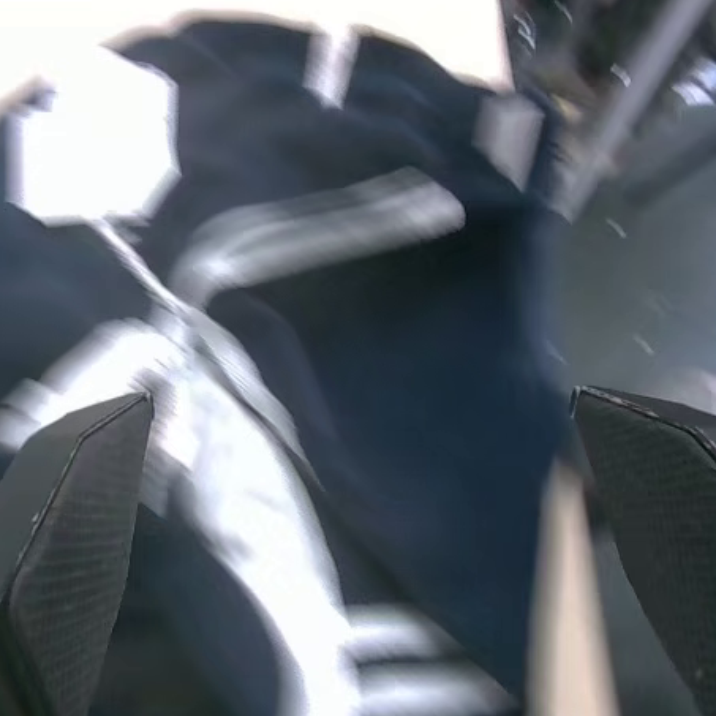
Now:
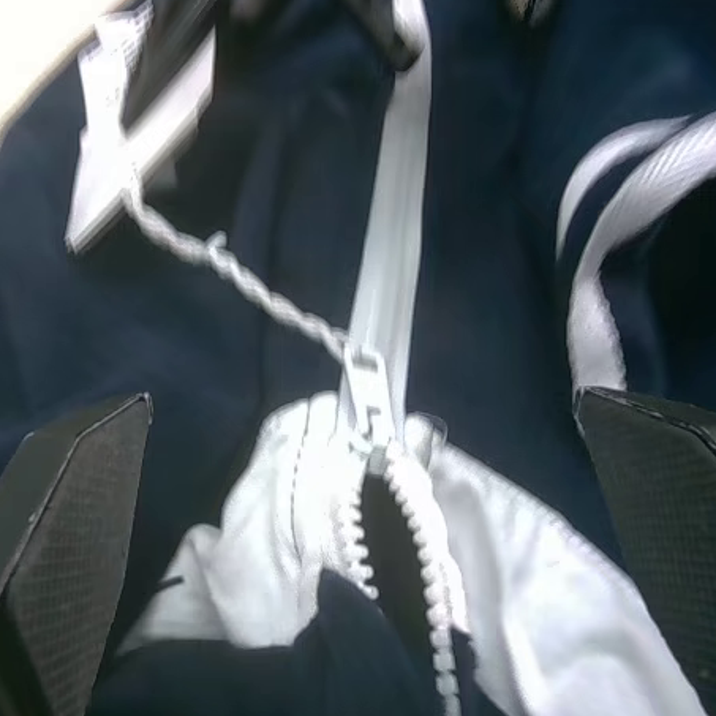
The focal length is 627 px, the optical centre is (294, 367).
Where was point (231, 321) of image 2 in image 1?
[115, 285]
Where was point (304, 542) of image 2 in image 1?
hidden
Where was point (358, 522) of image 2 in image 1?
hidden
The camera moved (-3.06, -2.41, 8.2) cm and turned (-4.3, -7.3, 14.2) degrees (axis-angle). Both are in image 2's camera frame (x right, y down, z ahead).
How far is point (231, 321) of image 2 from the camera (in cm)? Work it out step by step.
Same point in image 1: (115, 285)
Lens distortion: small
Corrected for the turn = (115, 285) rotated by (4.3, 7.3, -14.2) degrees = (177, 276)
Shift in x = 177 - 231 = -54 px
Pixels from centre = 177 - 294 = -117 px
Depth = (focal length * move right - pixels from centre * move ahead) / shift = (627 * (-3.06) - (-117) * 8.2) / (-54) = (-1918.62 - (-959.4)) / (-54) = -959.22 / (-54) = 17.8 cm
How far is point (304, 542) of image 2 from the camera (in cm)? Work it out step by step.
Same point in image 1: hidden, so can't triangulate
Estimated depth ≈ 12.4 cm
